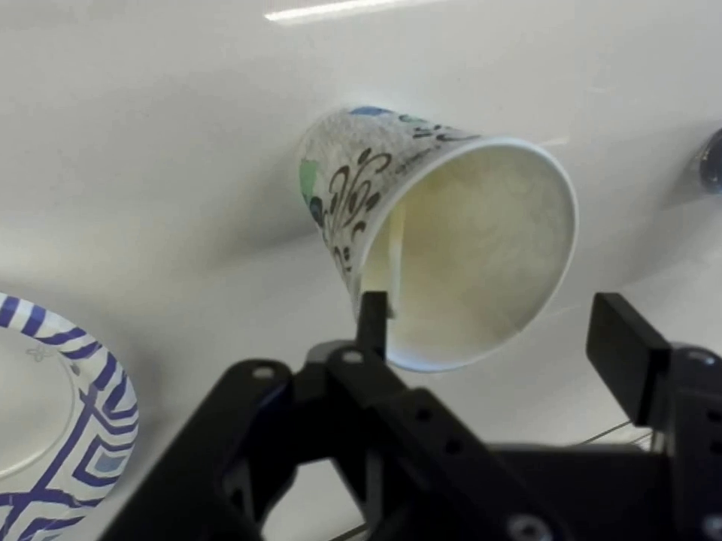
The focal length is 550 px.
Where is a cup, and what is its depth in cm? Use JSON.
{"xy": [440, 201], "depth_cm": 25.0}
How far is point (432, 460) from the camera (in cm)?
8.3
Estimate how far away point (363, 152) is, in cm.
20.0
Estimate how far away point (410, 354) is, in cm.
19.9
